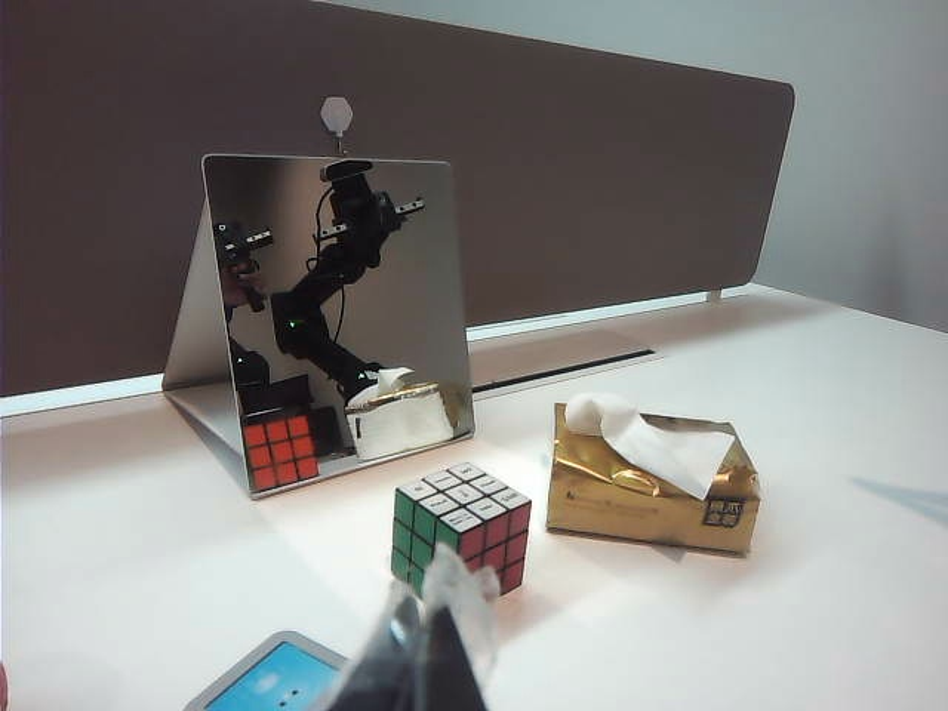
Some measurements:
Is the tissue box near column 652, row 491 positioned to the left or right of the gripper in this frame? -> Confirmed: right.
Operator question: is the ID card near column 274, row 683 to the gripper's left in this view? True or false? -> true
How far does the arm still need to advance before the fingertips are even with the tissue box near column 652, row 491, in inches? -> Approx. 10.8 inches.
How far are the fingers' ends from the cube near column 462, row 525, in inches? -> Estimated at 10.4 inches.
Estimate how much forward motion is left before the fingertips come level with the ID card near column 274, row 683. (Unit: inches) -> Estimated 5.4 inches.
